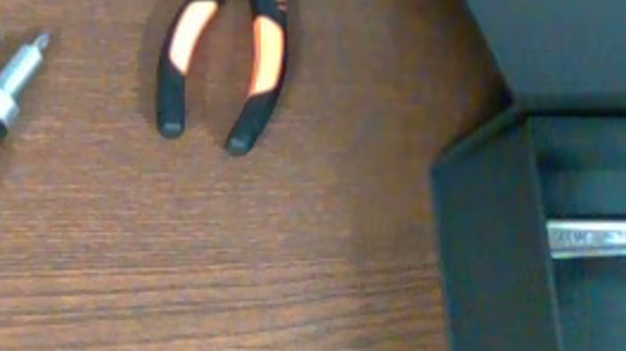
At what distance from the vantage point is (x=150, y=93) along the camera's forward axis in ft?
1.103

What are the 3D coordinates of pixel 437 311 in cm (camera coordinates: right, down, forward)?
(5.3, 5.9, 34.5)

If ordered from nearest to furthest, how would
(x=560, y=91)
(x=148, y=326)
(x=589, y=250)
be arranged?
(x=560, y=91)
(x=148, y=326)
(x=589, y=250)

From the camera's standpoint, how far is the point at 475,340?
31.2cm

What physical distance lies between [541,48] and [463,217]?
0.073 m

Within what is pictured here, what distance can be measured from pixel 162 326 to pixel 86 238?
1.91 inches

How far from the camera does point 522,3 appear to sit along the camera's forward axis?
32.2cm

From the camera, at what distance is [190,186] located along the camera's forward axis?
1.086 feet

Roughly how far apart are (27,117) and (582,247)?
0.252 metres

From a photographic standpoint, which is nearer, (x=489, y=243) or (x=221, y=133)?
(x=489, y=243)

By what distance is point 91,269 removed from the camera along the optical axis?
1.027 feet

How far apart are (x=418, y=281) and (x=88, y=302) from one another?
0.142m

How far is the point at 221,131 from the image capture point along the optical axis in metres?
0.340

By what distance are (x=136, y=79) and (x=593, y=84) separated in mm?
185

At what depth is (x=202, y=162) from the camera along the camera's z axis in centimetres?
33.5

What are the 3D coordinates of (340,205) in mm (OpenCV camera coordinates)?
(11, 13, 345)

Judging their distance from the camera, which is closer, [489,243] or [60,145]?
[489,243]

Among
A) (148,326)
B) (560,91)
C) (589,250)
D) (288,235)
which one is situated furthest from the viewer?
(589,250)

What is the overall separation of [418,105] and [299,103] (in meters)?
0.056

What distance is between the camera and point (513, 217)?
28.3 cm

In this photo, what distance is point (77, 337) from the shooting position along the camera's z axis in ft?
1.003

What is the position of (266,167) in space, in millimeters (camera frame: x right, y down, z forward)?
(-21, -4, 341)

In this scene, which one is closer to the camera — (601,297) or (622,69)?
(622,69)
